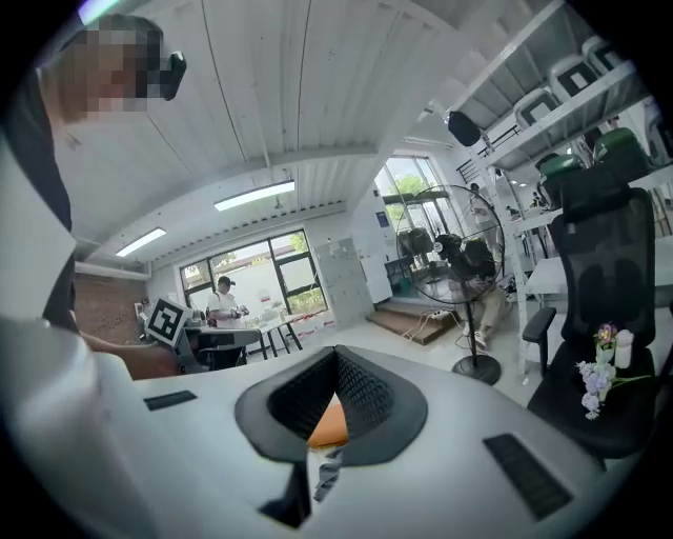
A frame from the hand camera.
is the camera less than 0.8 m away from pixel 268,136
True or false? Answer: false
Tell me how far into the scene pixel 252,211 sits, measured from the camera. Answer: 3.105 m
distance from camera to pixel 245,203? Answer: 2.754 m
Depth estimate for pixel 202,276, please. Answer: 3.491 m
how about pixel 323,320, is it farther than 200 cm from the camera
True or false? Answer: true
